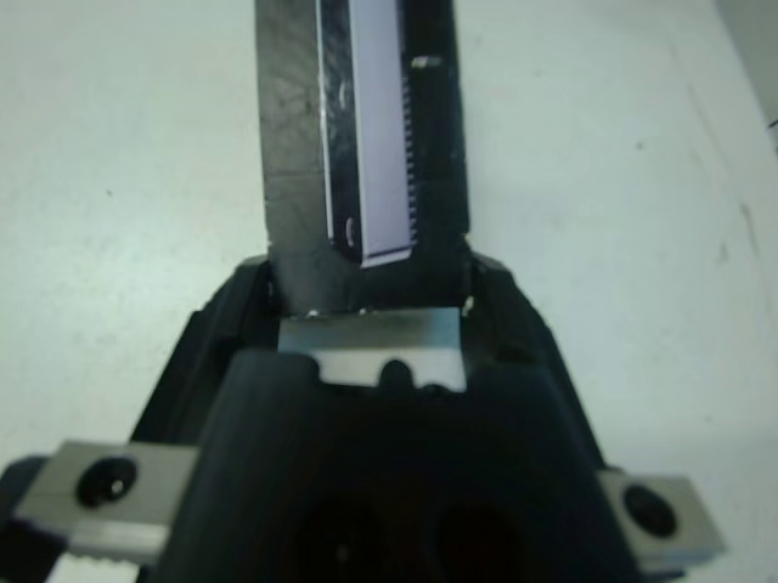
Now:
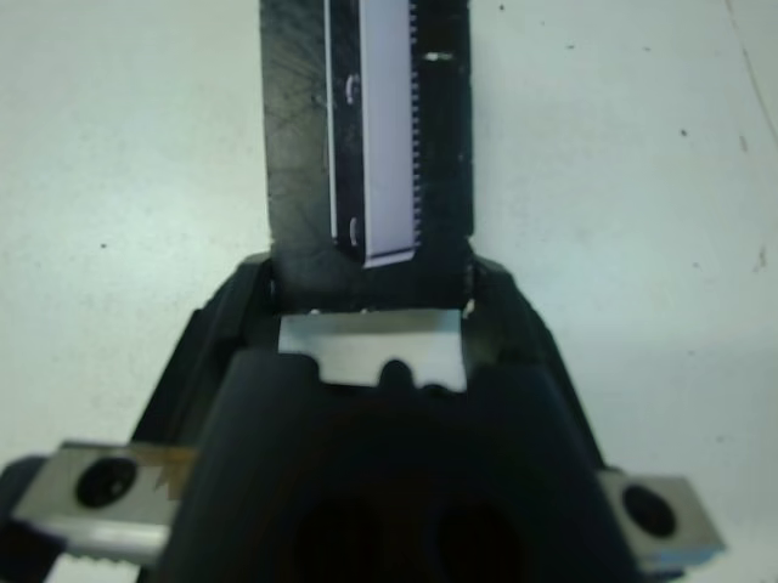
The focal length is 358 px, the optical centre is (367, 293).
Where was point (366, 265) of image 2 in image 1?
moved
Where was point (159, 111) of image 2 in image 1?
[193, 88]
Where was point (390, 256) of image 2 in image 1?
moved
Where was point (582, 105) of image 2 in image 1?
[533, 117]
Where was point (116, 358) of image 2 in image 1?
[128, 270]
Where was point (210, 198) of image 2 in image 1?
[226, 154]
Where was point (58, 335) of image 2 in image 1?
[81, 246]
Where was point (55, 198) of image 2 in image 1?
[97, 142]
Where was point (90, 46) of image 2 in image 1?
[143, 39]
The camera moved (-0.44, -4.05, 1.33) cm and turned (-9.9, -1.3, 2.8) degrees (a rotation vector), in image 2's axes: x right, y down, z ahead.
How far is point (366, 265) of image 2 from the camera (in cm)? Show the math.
In image 1: it moved, so can't triangulate
Estimated depth: about 9.3 cm
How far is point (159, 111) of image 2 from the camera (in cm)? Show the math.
In image 1: (193, 88)
Lens distortion: small
With the camera's turn undone = (193, 88) rotated by (9.9, 1.3, -2.8) degrees = (170, 9)
Shift in y = 9 - 111 = -102 px
Pixels from centre = 9 - 293 = -284 px
Depth = (focal length * move down - pixels from centre * move ahead) / shift = (358 * (-4.05) - (-284) * 1.33) / (-102) = (-1449.9 - (-377.72)) / (-102) = -1072.18 / (-102) = 10.5 cm
